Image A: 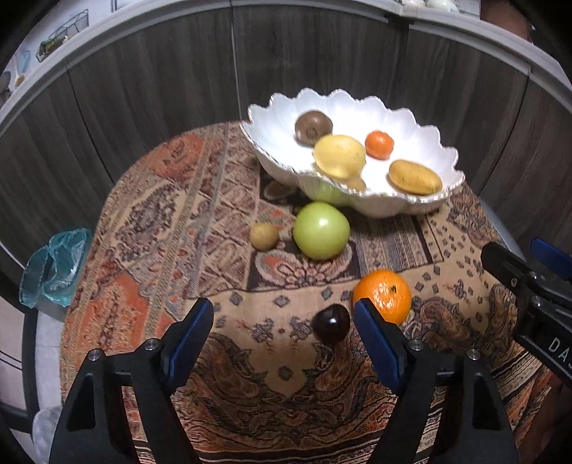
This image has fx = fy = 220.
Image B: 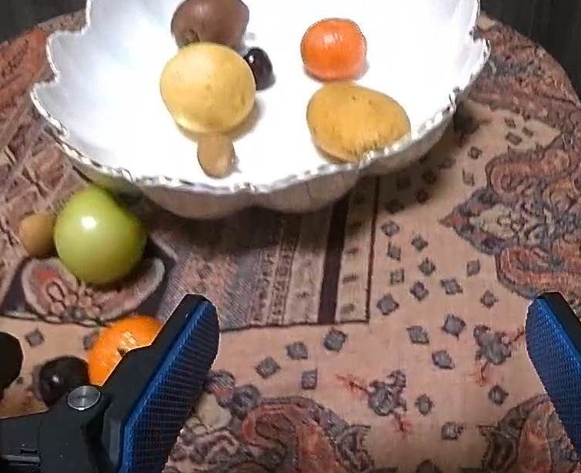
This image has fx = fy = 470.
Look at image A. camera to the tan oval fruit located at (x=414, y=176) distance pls 0.210 m, roughly.
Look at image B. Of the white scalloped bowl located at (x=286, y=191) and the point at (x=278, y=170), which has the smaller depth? That's the white scalloped bowl located at (x=286, y=191).
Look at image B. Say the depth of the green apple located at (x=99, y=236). Approximately 0.218 m.
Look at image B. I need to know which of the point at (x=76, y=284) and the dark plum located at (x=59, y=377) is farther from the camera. The point at (x=76, y=284), I'd say.
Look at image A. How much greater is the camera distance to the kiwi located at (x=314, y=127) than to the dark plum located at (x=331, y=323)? Estimated 0.124 m.
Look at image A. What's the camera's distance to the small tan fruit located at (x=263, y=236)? 0.189 m, roughly.
